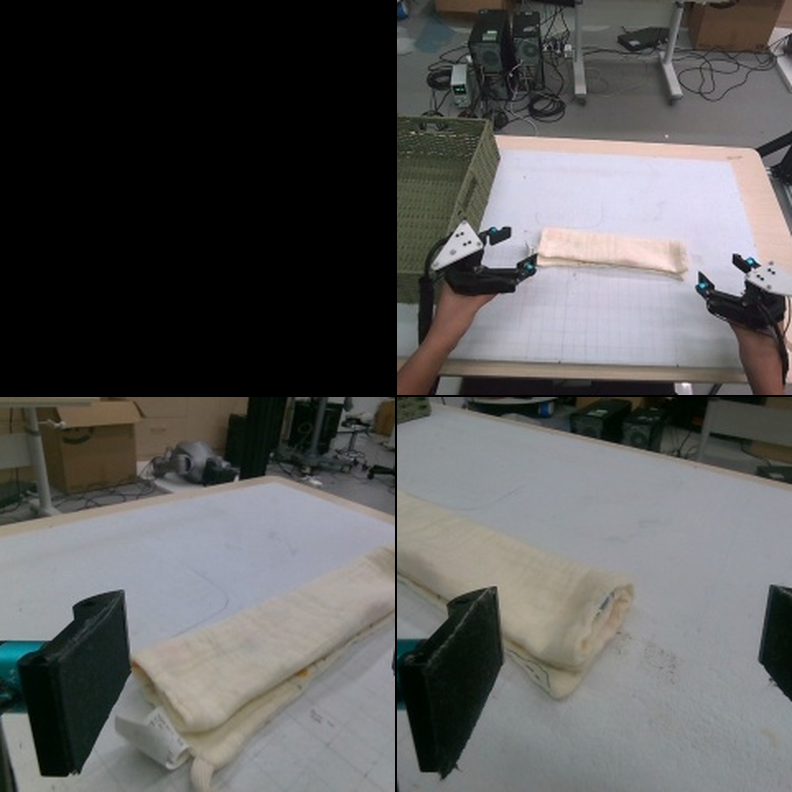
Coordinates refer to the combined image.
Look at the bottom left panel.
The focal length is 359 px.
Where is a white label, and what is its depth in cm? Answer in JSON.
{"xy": [154, 731], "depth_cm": 16.9}
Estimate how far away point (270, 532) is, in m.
0.448
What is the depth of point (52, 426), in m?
1.864
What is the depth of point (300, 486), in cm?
64.8
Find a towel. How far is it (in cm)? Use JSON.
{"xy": [282, 639], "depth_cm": 24.8}
